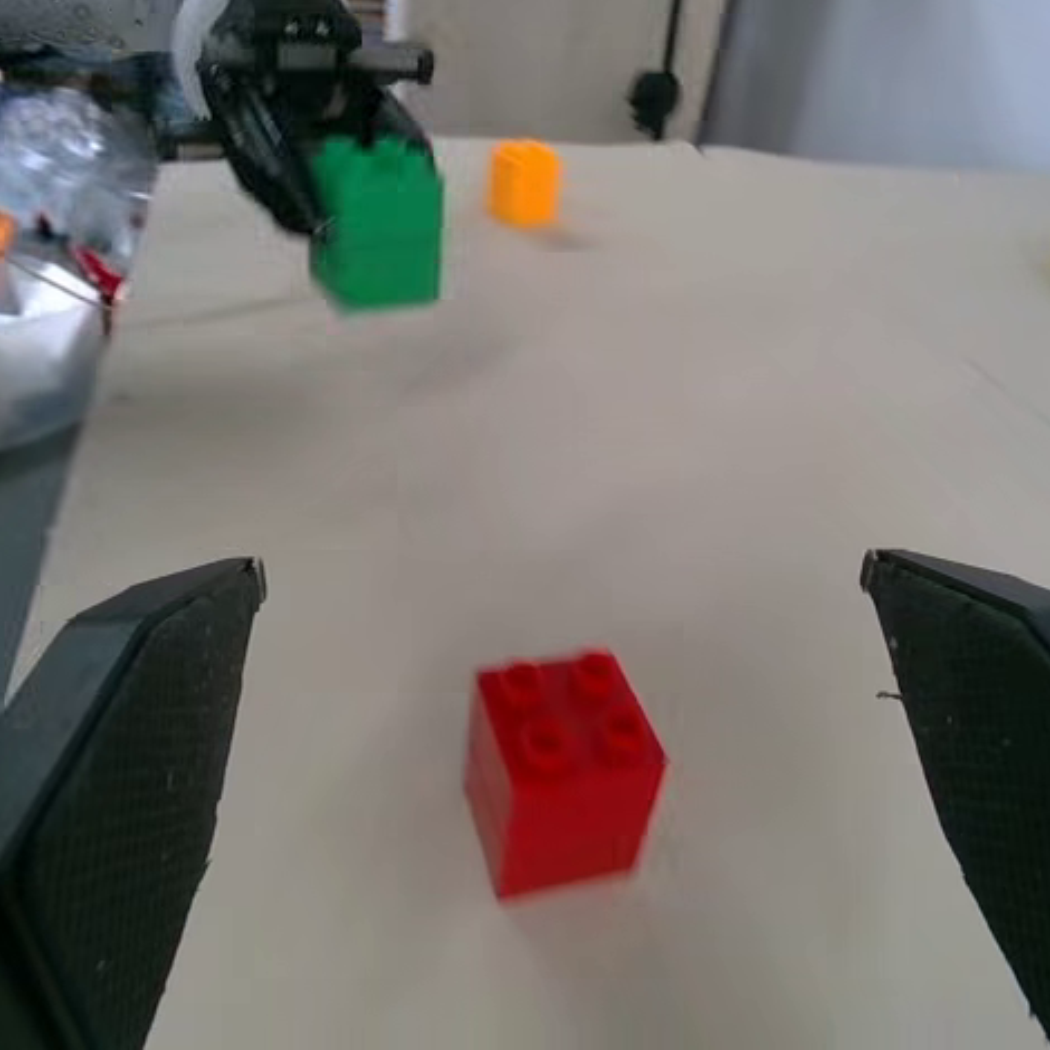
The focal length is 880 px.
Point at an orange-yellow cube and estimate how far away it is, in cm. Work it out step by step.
Position in the image: (523, 166)
Edge pixels: (525, 141), (525, 226)
Apparent span = 226 − 141 = 85 px
True span ≈ 4.9 cm
Depth = focal length × true span ÷ apparent span = 880 × 4.9 ÷ 85 = 50.7 cm
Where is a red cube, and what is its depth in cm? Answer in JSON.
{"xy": [564, 749], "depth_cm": 17.1}
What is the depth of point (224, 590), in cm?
9.2
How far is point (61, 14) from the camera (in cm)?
31.3
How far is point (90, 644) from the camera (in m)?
0.07
